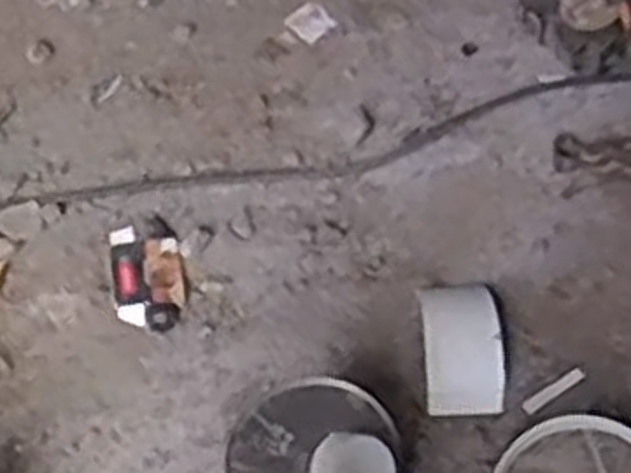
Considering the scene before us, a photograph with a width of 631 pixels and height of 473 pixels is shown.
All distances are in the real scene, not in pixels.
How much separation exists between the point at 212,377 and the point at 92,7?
36.3 centimetres

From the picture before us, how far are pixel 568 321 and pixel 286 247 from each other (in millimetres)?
211

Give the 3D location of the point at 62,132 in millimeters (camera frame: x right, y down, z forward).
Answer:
(-195, -80, 965)

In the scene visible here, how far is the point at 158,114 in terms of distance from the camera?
3.170 feet

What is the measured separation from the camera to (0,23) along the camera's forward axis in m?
1.017

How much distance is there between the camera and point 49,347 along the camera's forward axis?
0.861 metres

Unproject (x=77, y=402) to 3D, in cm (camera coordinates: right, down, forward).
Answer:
(-16.0, 11.3, 83.7)

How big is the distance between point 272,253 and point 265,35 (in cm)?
20.9

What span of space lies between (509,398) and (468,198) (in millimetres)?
169

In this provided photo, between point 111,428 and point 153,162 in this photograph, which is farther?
point 153,162

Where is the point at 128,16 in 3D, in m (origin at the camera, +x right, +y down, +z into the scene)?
(-0.153, -0.181, 1.026)

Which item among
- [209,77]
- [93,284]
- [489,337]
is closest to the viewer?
[489,337]

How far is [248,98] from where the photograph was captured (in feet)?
3.174

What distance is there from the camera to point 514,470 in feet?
2.592

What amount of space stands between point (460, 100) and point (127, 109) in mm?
261

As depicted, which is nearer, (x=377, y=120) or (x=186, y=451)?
(x=186, y=451)

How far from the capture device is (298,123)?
947mm

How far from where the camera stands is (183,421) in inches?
32.33

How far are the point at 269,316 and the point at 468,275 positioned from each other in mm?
146

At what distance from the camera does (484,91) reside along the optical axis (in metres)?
0.953

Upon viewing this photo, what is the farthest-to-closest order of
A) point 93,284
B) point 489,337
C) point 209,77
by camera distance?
point 209,77, point 93,284, point 489,337

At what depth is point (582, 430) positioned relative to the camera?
30.53 inches
